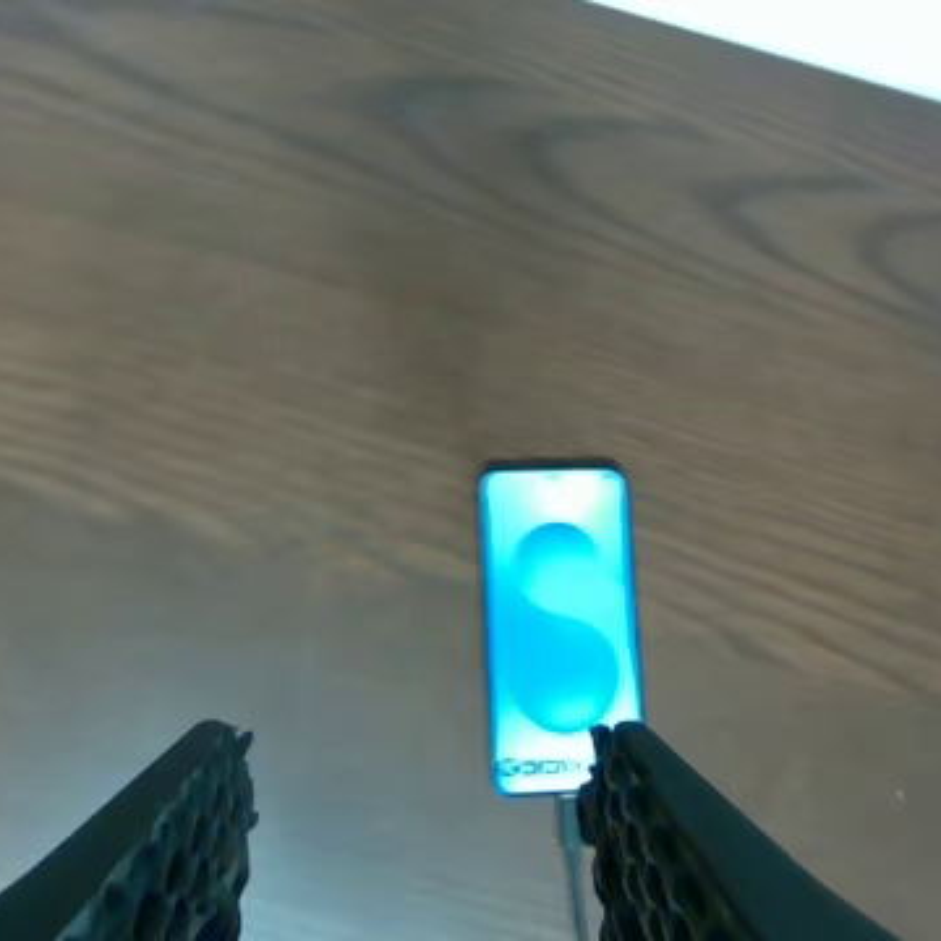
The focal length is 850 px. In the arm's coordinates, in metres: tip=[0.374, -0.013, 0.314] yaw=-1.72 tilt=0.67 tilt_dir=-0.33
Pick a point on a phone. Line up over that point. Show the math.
Phone: pixel (558, 571)
Spot straight below the gripper: (315, 677)
Gap right in the image ≈ 0.117 m
Gap up in the image ≈ 0.053 m
Image right, in the arm's axes = (cos(yaw), sin(yaw)) = (cos(-1.72), sin(-1.72)) = (-0.149, -0.989)
Image up, in the arm's axes = (-sin(yaw), cos(yaw)) = (0.989, -0.149)
Move = gap right × image right + gap up × image up = 0.117 × (-0.149, -0.989) + 0.053 × (0.989, -0.149) = (0.035, -0.124) m
New position = tip + move = (0.374, -0.013) + (0.035, -0.124) = (0.409, -0.137) m
Length of the move = √(0.035² + (-0.124)²) = 0.129 m
Lined up already (within 0.02 m)? 0.129 ≥ 0.02, so no
